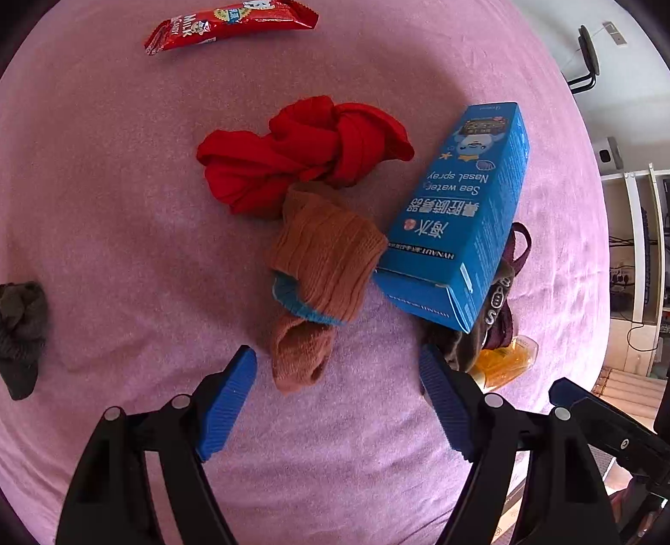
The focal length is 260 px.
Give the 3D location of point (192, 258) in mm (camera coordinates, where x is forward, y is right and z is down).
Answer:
(115, -69, -7)

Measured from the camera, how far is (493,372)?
155mm

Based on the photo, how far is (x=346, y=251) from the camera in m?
0.095

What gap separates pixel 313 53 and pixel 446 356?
20.8 cm

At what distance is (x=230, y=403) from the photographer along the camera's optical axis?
0.268 feet

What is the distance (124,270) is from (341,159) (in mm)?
116

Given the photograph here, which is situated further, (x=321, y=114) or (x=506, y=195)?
(x=506, y=195)

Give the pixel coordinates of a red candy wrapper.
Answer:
(231, 25)

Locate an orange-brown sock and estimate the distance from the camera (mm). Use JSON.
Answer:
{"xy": [323, 260], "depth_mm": 94}

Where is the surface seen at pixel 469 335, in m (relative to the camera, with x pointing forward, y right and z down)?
(0.143, 0.081, 0.038)

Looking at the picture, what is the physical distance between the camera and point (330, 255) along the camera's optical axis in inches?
3.72

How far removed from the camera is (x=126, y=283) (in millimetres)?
103

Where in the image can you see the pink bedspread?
(121, 164)

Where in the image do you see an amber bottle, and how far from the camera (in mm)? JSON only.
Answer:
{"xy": [503, 360], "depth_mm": 162}

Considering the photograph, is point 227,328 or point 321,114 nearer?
point 321,114

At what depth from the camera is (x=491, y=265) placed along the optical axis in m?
0.114

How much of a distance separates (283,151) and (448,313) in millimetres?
95

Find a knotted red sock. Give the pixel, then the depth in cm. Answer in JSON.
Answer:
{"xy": [293, 151], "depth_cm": 9.7}

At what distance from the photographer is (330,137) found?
9.6 cm

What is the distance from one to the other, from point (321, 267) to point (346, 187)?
5.3 centimetres

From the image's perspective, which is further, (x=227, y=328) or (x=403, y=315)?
(x=403, y=315)

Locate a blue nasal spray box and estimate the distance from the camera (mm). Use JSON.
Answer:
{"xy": [460, 207], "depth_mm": 109}

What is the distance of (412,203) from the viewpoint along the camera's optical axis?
13.0 centimetres
